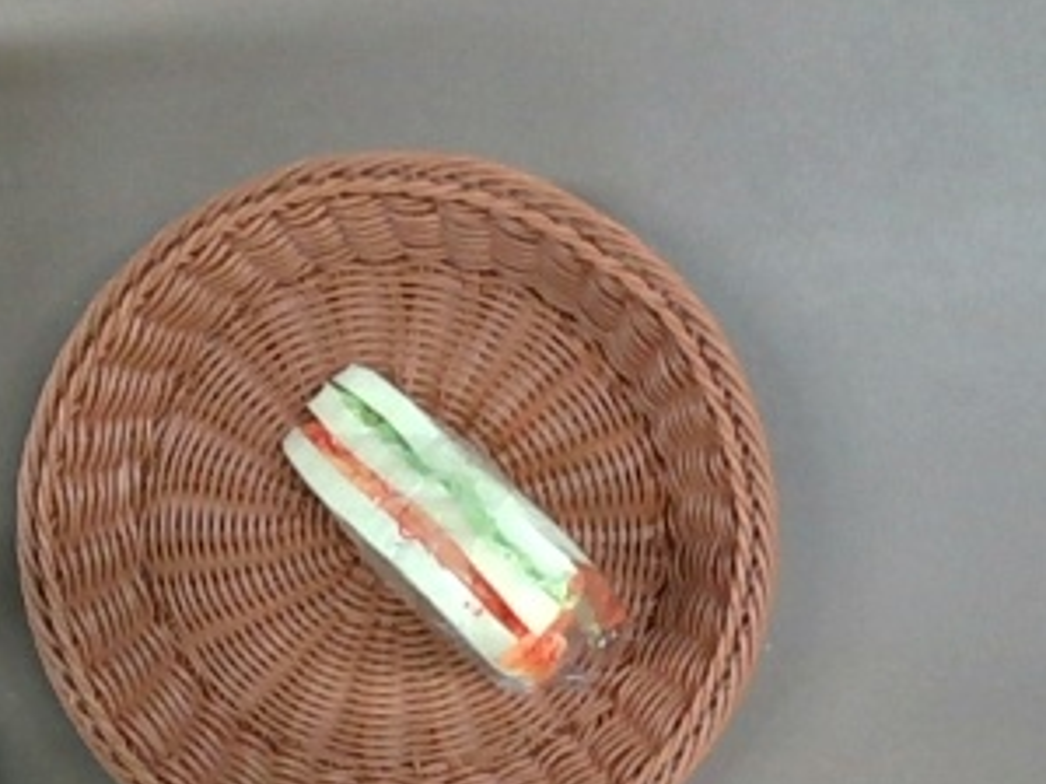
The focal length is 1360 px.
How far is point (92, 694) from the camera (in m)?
0.538
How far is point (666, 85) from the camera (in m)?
0.547
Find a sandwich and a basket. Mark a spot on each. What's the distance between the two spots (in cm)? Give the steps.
Sandwich: pixel (453, 530), depth ≈ 47.2 cm
Basket: pixel (204, 701), depth ≈ 57.6 cm
Gap across the image ≈ 12.7 cm
Depth gap = 57.6 − 47.2 = 10.4 cm
Distance = √(gap across the image² + depth gap²) = √(12.7² + 10.4²) = 16.4 cm
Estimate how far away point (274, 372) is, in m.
0.554
